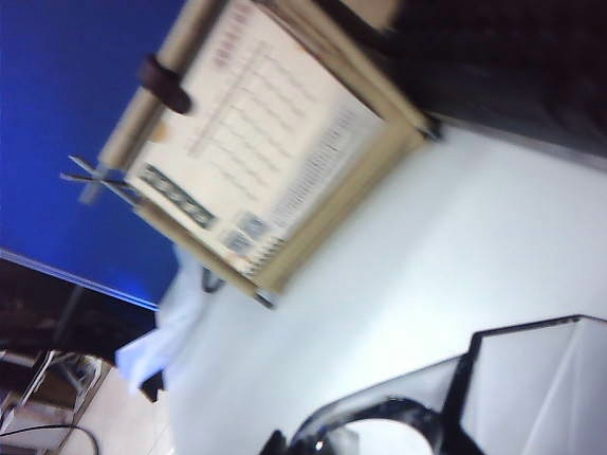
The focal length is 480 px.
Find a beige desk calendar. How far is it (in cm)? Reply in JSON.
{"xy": [294, 126], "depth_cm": 31.0}
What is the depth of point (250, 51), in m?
0.292
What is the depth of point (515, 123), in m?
0.230
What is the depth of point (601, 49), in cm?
18.4
